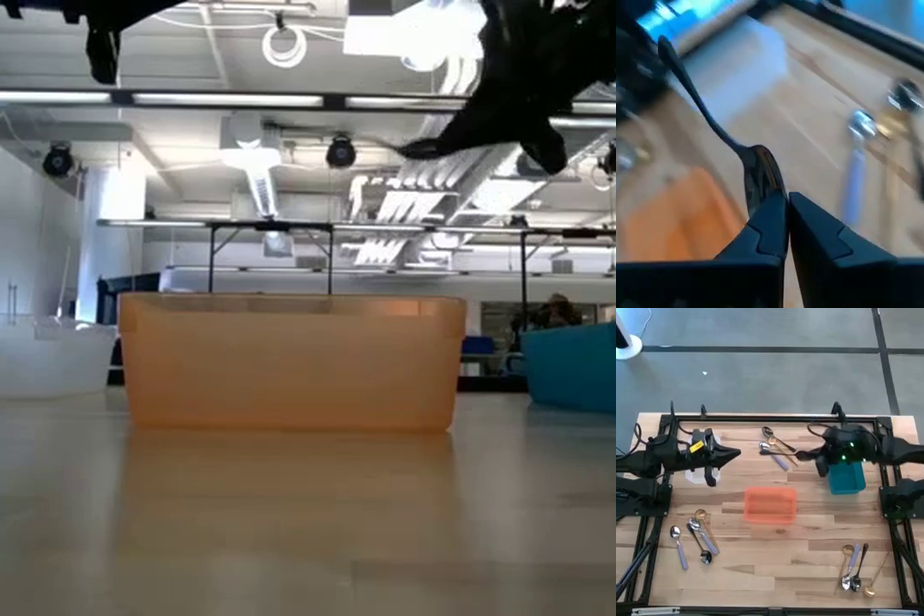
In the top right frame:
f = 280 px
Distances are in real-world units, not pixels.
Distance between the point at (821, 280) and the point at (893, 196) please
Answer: 27.8 centimeters
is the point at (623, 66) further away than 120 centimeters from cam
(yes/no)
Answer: No
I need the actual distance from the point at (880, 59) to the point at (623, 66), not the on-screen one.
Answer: 47.6 centimeters
